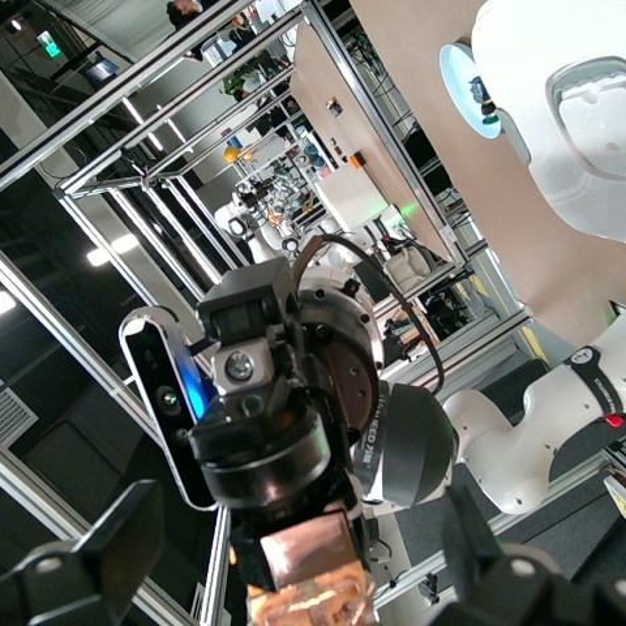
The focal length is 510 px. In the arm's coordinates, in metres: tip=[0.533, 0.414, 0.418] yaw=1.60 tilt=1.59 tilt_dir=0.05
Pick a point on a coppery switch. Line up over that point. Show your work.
Coppery switch: pixel (311, 565)
Going straight down, the gripper lands: right of the image
Gap right in the image ≈ 0.068 m (as if seen from straight overhead; perspective puts the point's pixel left of the landing spot)
Gap up in the image ≈ -0.088 m
Image right, in the arm's axes = (cos(yaw), sin(yaw)) = (cos(1.60), sin(1.60)) = (-0.029, 1.000)
Image up, in the arm's axes = (-sin(yaw), cos(yaw)) = (-1.000, -0.029)
Move = gap right × image right + gap up × image up = 0.068 × (-0.029, 1.000) + (-0.088) × (-1.000, -0.029) = (0.086, 0.071) m
Target = tip + move = (0.533, 0.414) + (0.086, 0.071) = (0.619, 0.485) m
Distance to move = √(0.086² + 0.071²) = 0.112 m
Lined up to begin with (within 0.02 m)? 0.112 ≥ 0.02, so no
